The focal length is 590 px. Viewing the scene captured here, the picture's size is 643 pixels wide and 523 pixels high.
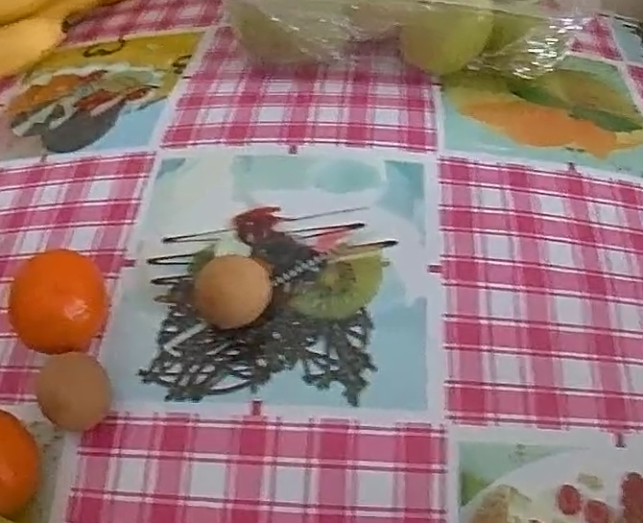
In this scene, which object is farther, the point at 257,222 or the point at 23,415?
the point at 257,222

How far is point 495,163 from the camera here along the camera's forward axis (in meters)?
0.254

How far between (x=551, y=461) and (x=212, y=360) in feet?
0.391

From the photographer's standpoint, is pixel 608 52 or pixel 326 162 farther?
pixel 608 52

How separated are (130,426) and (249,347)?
49 mm

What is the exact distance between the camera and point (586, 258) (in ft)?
0.730

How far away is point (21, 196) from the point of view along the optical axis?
0.840 ft

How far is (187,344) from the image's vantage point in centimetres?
20.4

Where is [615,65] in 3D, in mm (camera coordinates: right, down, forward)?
(174, -133, 323)

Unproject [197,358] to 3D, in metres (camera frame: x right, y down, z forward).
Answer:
(-0.043, 0.032, 0.200)

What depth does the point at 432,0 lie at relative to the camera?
0.247m

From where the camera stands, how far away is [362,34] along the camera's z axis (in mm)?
270

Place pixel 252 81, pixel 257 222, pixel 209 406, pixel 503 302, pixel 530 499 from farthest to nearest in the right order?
pixel 252 81 → pixel 257 222 → pixel 503 302 → pixel 209 406 → pixel 530 499

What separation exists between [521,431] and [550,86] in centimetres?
20.4

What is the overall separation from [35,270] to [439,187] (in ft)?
0.526

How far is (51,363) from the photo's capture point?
0.178 meters

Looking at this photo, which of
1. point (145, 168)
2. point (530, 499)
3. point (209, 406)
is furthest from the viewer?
point (145, 168)

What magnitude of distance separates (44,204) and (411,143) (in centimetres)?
16.6

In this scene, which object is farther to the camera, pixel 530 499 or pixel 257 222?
pixel 257 222

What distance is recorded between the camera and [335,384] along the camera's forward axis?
191 mm

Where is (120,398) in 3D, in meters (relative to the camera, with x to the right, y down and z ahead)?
(-0.070, 0.044, 0.192)

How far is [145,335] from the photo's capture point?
0.207 meters

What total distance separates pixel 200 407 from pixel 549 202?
165mm
